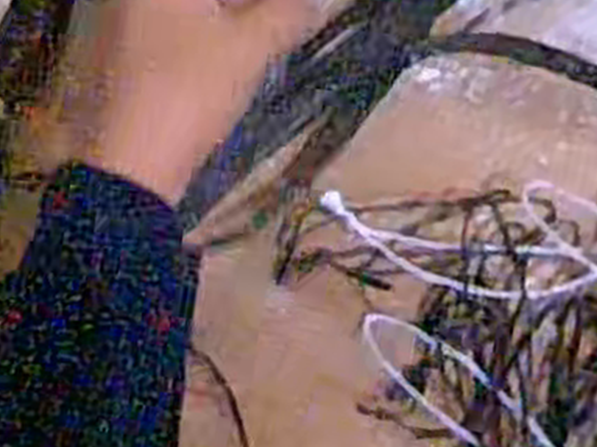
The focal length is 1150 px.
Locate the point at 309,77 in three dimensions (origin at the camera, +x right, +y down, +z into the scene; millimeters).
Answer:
(4, -69, 549)

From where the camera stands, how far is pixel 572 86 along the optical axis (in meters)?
0.563

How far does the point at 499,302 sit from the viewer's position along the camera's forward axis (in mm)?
488

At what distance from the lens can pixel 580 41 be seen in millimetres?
575

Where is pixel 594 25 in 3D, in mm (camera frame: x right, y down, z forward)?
(137, -94, 580)

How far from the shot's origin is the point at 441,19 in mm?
570

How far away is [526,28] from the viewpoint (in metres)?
0.575

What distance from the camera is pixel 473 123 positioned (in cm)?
55.1

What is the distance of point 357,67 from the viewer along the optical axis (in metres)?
0.555

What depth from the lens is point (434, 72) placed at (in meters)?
0.560

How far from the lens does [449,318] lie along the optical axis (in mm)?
485
